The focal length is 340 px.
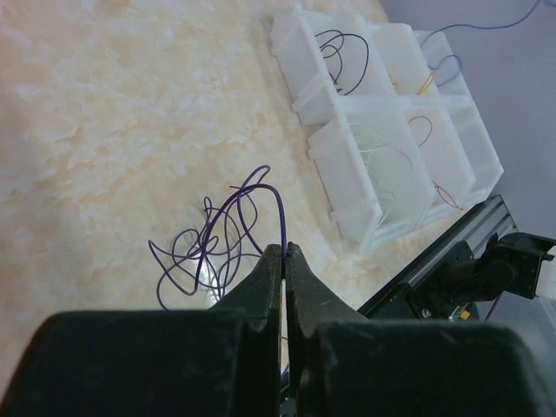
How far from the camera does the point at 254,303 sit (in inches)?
3.29

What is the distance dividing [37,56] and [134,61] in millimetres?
88

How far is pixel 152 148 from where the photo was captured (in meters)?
0.352

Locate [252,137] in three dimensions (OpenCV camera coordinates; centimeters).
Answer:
(-3.7, -8.9, 42.3)

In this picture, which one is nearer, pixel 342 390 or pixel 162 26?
pixel 342 390

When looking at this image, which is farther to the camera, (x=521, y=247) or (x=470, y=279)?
(x=470, y=279)

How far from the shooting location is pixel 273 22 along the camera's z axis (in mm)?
504

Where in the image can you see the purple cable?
[208,256]

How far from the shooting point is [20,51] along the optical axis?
311mm

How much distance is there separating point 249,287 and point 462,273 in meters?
0.480

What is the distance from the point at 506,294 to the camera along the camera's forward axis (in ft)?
2.069

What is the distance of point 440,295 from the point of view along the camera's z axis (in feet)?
1.678

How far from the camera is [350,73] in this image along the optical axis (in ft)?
1.679

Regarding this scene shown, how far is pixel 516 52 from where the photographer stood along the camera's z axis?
2.024 feet

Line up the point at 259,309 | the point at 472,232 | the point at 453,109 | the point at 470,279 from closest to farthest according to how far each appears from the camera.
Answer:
the point at 259,309 → the point at 470,279 → the point at 453,109 → the point at 472,232

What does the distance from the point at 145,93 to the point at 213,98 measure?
0.079m

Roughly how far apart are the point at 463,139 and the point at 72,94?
61.6 cm

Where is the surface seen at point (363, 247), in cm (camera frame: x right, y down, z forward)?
(10.2, 4.8, 42.7)
